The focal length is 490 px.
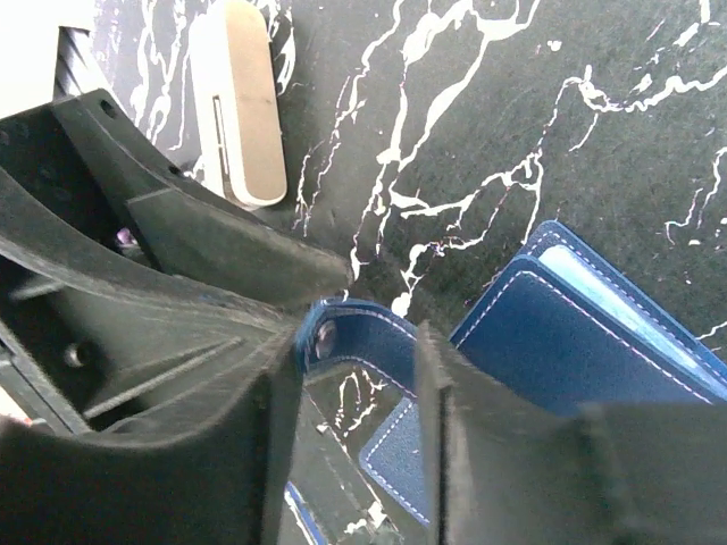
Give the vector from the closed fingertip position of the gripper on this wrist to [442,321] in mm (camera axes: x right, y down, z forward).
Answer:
(35, 1, 54)

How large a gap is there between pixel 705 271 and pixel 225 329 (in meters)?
0.140

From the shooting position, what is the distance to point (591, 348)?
136mm

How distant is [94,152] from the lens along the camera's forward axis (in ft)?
0.586

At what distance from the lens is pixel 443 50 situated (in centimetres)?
18.8

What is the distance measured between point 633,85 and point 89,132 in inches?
7.05

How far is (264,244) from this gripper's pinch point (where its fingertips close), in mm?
63

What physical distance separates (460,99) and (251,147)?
0.114 metres

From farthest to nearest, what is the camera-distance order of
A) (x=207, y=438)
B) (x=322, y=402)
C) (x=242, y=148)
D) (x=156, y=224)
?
(x=322, y=402), (x=242, y=148), (x=156, y=224), (x=207, y=438)

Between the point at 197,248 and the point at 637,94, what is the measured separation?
0.160 m

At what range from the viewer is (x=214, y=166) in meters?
0.265

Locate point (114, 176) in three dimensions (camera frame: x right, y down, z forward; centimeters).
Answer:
(-9.1, -3.5, 18.3)

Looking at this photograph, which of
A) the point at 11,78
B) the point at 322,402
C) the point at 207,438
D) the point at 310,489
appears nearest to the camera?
the point at 207,438

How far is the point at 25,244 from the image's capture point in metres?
0.122

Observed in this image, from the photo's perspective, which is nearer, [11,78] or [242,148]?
[242,148]

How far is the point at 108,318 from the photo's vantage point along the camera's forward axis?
14.4cm

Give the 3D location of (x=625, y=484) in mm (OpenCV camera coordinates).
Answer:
(17, 14, 30)

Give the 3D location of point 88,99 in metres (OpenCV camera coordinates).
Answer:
(-0.096, -0.060, 0.175)

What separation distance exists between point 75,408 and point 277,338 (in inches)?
2.54

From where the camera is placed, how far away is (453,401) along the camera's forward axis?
84mm

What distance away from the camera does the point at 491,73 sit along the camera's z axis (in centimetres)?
17.5

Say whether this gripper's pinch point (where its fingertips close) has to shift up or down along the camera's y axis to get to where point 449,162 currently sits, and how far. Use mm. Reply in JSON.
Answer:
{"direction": "up", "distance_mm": 62}

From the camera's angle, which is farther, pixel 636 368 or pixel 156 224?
pixel 156 224

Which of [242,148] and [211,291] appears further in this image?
[242,148]

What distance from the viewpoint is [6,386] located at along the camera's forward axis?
142 millimetres

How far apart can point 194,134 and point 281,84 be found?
0.332 feet

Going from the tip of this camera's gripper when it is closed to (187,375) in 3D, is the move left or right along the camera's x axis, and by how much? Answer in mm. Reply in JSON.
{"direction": "left", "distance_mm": 52}
